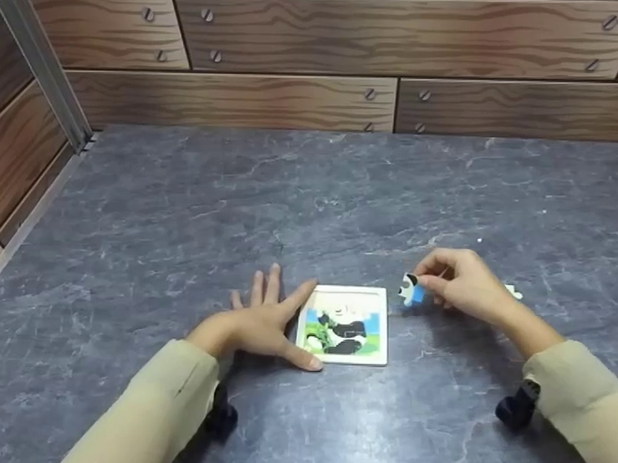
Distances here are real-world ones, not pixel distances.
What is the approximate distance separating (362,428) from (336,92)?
0.56 meters

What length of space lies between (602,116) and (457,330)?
51.8 centimetres

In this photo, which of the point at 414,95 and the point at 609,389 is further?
the point at 414,95

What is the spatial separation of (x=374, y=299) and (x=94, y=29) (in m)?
0.63

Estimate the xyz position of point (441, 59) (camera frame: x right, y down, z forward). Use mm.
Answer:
(216, -281, 739)

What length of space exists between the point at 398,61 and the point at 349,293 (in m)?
0.41

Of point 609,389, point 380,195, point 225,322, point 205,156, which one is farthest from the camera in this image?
point 205,156

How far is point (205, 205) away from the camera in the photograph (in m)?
0.72

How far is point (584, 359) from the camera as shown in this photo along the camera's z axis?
1.285 ft

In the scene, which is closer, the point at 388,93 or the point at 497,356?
the point at 497,356

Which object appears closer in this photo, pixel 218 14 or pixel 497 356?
pixel 497 356

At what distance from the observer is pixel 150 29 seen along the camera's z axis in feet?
2.48

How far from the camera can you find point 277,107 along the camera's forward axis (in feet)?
2.77

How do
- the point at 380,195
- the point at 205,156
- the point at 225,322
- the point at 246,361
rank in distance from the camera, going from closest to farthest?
the point at 225,322 → the point at 246,361 → the point at 380,195 → the point at 205,156

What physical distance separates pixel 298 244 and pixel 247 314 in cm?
18.6

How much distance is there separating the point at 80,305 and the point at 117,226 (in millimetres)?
146

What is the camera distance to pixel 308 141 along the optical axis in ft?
2.72

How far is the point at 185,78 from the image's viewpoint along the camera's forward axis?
81.5 cm

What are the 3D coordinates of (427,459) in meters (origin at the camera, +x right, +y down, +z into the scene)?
(0.120, 0.231, 0.447)

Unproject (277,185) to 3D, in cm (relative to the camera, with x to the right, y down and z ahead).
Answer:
(-5.0, -7.4, 74.7)

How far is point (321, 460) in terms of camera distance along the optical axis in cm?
45.4

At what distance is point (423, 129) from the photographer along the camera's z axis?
0.83 m

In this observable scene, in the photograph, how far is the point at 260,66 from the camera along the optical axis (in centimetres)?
78.3
